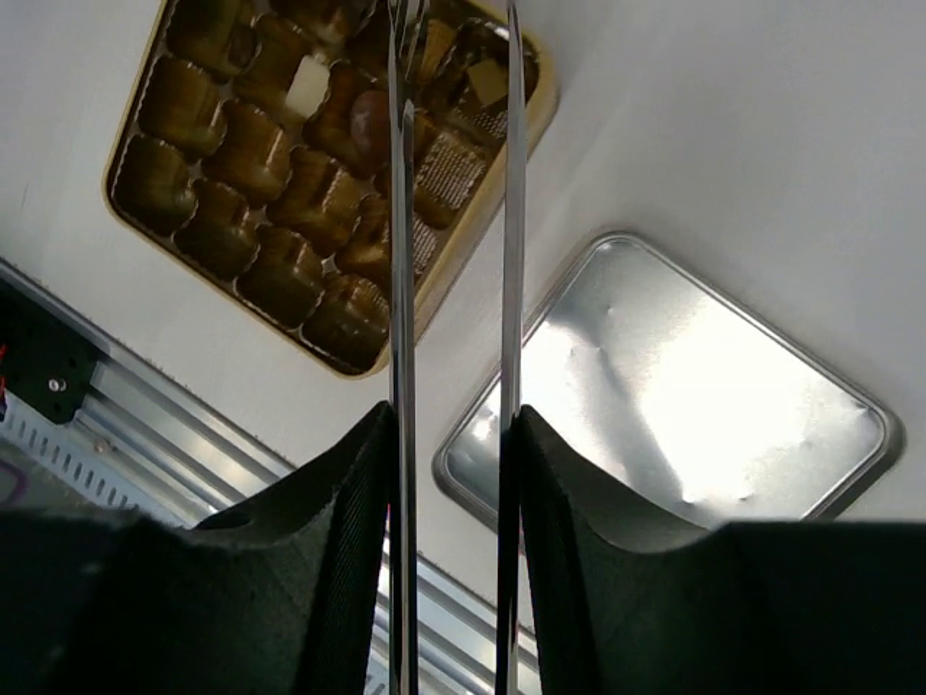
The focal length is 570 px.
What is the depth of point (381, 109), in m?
0.28
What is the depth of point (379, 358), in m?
0.28
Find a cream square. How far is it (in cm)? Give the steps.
Position in the image: (306, 84)
Endpoints: (298, 113), (320, 56)
Apparent size = sqrt((320 - 298)^2 + (113 - 56)^2) = 61 px
True size ≈ 3.0 cm
Distance = focal length * true size / apparent size = 570 * 3.0 / 61 = 28.0 cm
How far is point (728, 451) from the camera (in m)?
0.30
